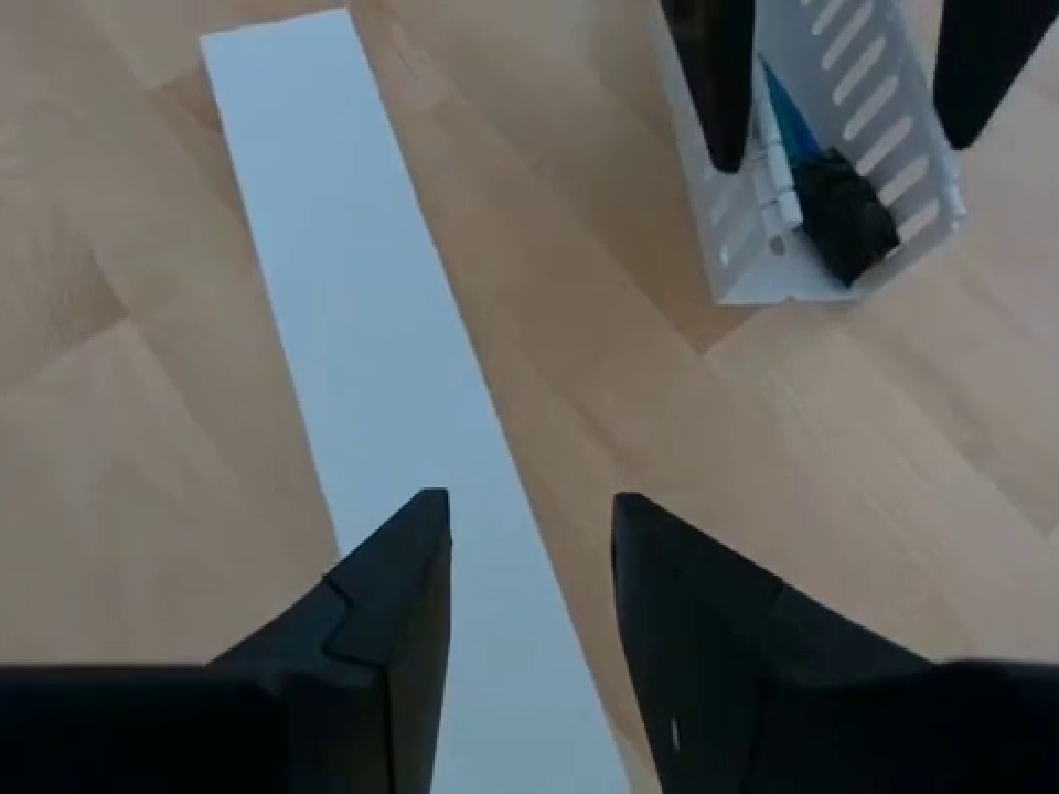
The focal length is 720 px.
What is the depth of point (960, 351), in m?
0.21
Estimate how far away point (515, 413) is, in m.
0.20
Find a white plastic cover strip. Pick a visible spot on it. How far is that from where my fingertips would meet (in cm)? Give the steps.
Where the fingertips would meet: pixel (526, 523), depth ≈ 10.9 cm
White plastic cover strip: pixel (389, 382), depth ≈ 20.3 cm
Forward = object depth - fingertip depth = 20.3 - 10.9 = 9.4 cm
Right of the fingertips ≈ -3.0 cm
Down from the fingertips ≈ -2.4 cm
Straight-line distance = √(forward² + right² + down²) = √(9.4² + (-3.0)² + (-2.4)²) = 10.2 cm
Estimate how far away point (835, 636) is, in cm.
6.1
